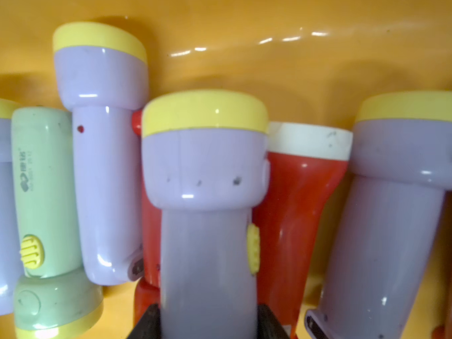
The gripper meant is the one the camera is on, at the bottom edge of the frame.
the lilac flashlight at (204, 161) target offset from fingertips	left: 0.002 meters, up: 0.064 meters, forward: 0.006 meters
